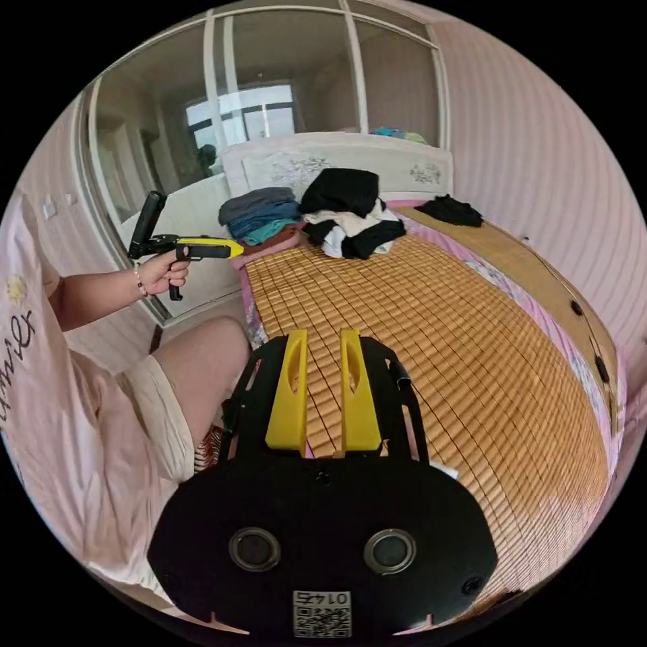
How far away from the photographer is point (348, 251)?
28.06 inches
